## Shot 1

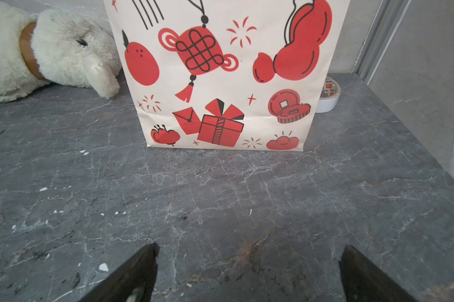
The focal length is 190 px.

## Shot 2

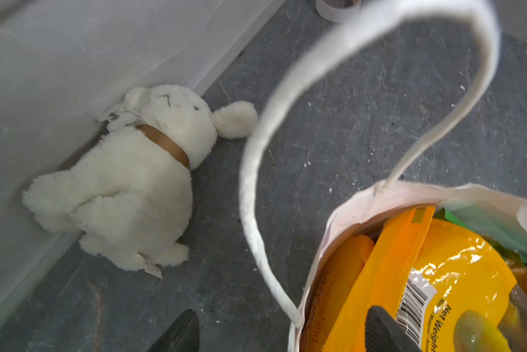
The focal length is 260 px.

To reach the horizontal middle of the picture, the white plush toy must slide right.
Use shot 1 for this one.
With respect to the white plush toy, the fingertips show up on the right side of the frame.
